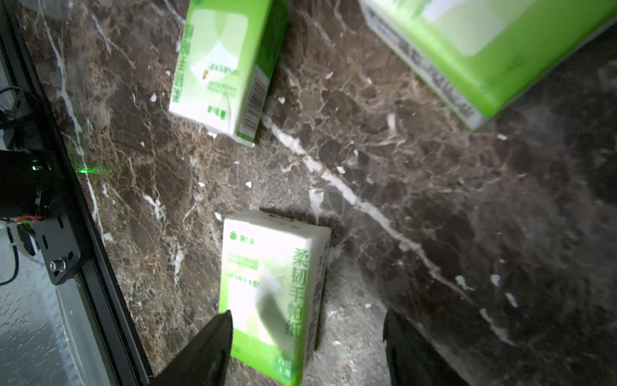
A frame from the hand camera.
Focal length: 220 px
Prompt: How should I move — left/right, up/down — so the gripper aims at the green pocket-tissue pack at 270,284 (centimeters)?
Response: Jog 1.8 cm left and 0.4 cm up.

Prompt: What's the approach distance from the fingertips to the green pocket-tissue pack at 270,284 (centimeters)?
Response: I'd say 1.5 cm.

